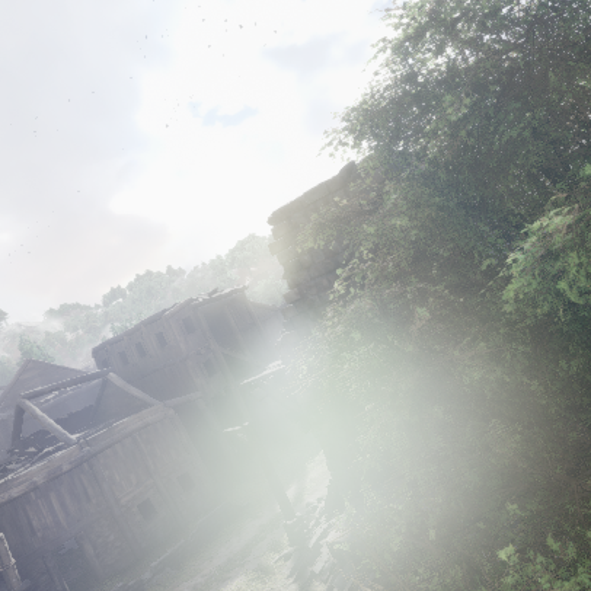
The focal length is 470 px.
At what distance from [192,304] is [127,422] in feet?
26.9

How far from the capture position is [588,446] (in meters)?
5.71

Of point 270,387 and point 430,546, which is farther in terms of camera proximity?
point 270,387

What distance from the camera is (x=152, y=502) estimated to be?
2147 cm

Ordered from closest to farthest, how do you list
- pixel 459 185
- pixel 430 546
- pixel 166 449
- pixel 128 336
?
pixel 430 546 → pixel 459 185 → pixel 166 449 → pixel 128 336

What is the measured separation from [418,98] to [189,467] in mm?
21565

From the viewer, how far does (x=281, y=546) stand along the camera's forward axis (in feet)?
53.4

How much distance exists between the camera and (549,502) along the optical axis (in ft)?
15.2

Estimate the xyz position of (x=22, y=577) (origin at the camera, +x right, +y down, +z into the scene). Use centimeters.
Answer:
(-1043, 1079, 1693)

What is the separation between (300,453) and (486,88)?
2435 cm

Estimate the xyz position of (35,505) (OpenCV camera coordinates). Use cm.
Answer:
(-1056, 857, 1812)

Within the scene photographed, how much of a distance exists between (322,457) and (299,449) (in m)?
3.93

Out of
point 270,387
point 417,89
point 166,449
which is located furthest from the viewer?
point 166,449

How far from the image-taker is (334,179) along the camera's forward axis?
13.6 m

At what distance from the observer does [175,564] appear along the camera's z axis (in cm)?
1788

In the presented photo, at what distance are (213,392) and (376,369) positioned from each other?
22.4m

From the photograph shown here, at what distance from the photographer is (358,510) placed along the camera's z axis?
48.5ft

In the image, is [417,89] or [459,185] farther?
[417,89]

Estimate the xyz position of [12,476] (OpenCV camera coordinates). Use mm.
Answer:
(-12014, 7719, 18932)

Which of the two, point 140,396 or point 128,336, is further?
point 128,336

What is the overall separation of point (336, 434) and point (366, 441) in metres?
11.0

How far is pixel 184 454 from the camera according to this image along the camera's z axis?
77.5 ft

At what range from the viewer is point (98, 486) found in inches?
791
